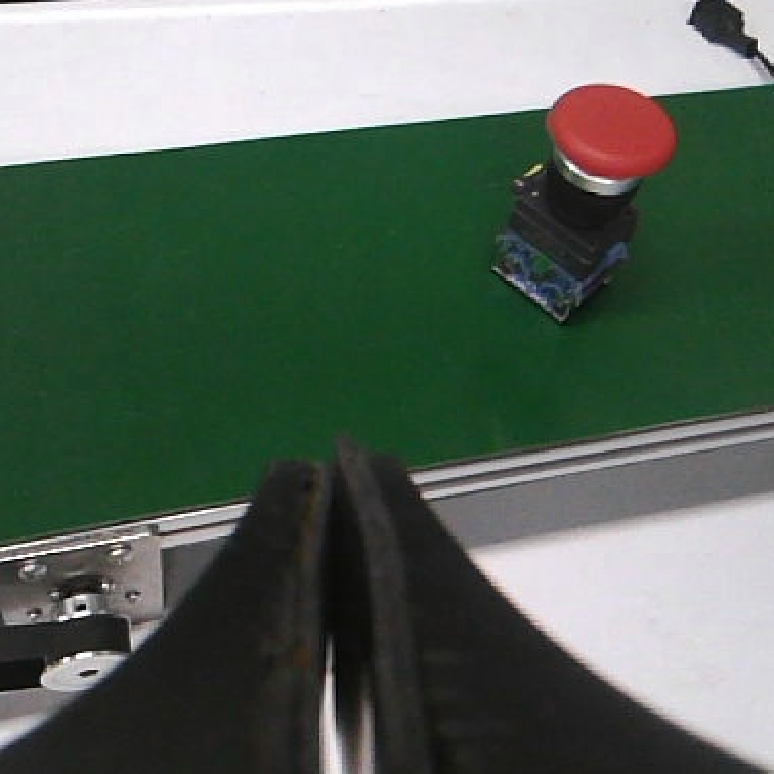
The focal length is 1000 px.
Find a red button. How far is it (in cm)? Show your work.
Position in the image: (605, 125)
Edge pixels: (549, 132), (674, 132)
Size in pixels = 674 - 549 = 125 px
Physical size ≈ 3.6 cm
Distance from the camera = focal length · physical size / size in pixels = 1000 · 3.6 / 125 = 28.8 cm
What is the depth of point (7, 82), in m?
0.496
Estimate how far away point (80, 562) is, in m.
0.294
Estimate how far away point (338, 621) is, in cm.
10.6
